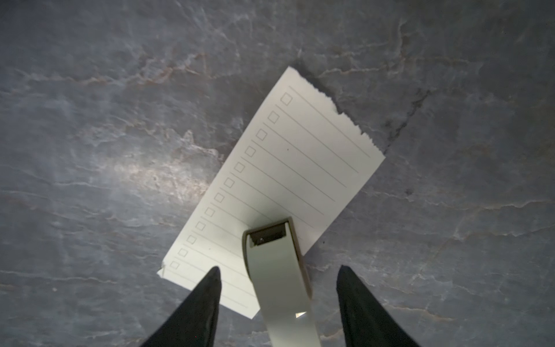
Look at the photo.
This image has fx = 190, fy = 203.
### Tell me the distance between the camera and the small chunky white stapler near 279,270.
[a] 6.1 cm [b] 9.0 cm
b

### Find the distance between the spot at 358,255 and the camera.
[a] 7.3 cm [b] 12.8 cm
b

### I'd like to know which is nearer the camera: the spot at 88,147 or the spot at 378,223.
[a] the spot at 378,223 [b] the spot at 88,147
b

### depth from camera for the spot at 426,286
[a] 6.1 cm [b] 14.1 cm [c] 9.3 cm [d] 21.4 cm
b

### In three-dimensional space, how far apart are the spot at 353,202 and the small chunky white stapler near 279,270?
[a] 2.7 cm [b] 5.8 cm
b

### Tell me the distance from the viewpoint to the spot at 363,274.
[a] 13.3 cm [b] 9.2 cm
a

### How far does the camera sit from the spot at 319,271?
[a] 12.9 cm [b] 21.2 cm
a

